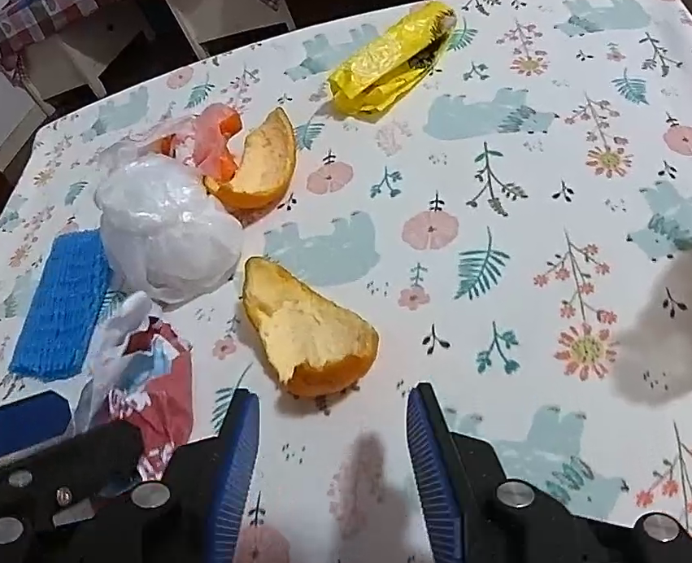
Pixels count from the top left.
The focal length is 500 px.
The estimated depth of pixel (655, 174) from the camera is 0.180 m.
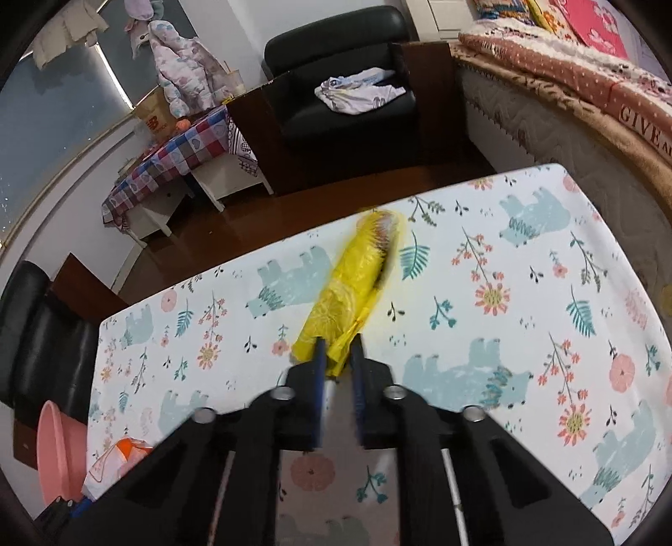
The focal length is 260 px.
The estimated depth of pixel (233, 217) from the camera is 1.293 m.
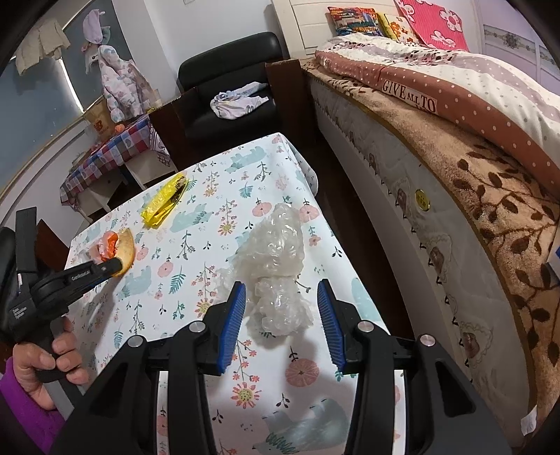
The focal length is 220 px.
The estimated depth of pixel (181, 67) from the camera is 1.198 m.
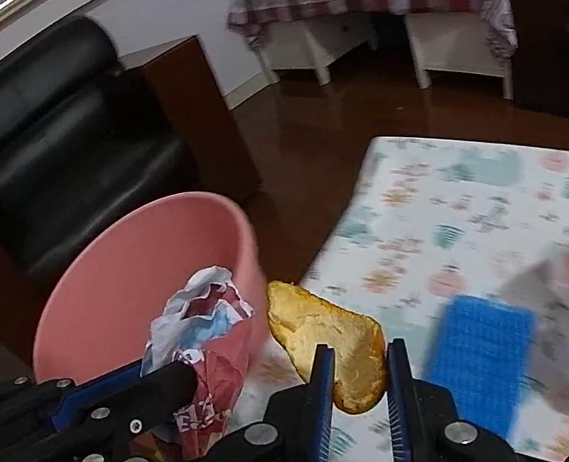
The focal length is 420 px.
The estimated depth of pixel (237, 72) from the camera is 1.990 m.
